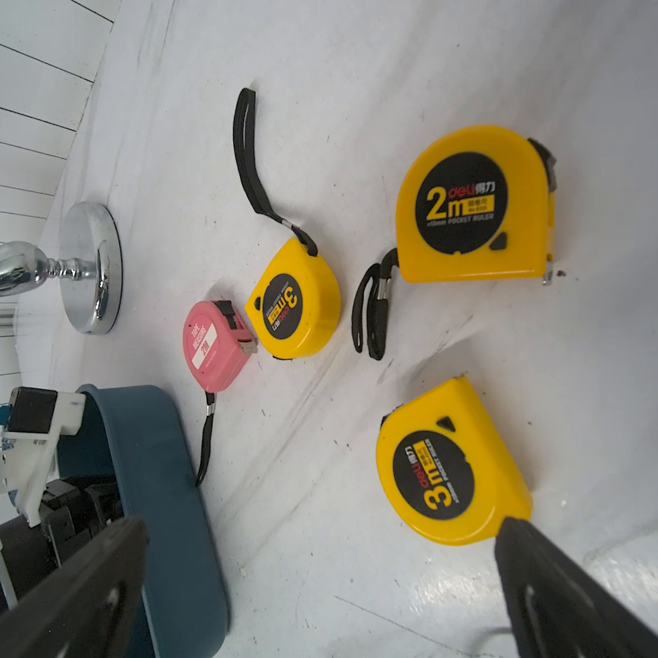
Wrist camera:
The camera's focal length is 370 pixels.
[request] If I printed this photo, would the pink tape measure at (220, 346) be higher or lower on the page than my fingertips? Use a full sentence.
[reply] In the photo, the pink tape measure at (220, 346) appears higher than the fingertips.
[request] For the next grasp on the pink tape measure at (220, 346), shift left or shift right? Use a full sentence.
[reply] The pink tape measure at (220, 346) is positioned to the gripper's left.
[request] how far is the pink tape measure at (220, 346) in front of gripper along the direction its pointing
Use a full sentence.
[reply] The approach depth from the fingertips to the pink tape measure at (220, 346) is about 166 mm.
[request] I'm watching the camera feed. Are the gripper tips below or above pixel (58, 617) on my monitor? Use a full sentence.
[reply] In the photo, the gripper tips are above pixel (58, 617).
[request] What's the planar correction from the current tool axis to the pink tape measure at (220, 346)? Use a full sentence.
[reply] To center the pink tape measure at (220, 346) on the tool axis, the gripper moves 73 mm to the left and 39 mm down.
